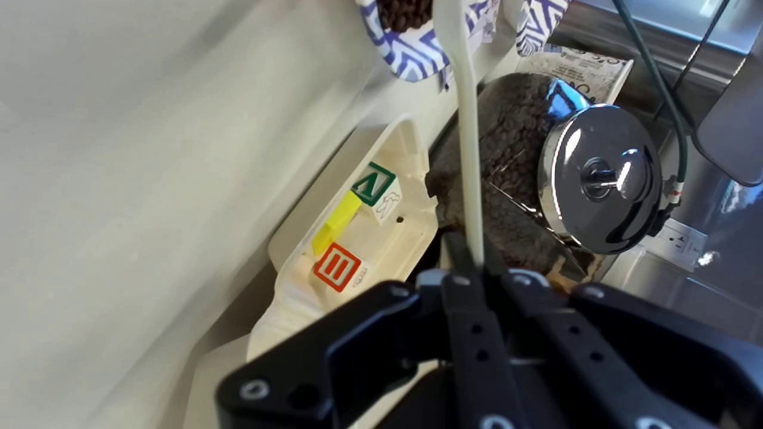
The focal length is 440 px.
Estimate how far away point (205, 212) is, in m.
0.22
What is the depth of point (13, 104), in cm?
13.0
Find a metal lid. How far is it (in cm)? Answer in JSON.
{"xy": [599, 176], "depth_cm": 37.8}
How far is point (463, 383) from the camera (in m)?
0.08
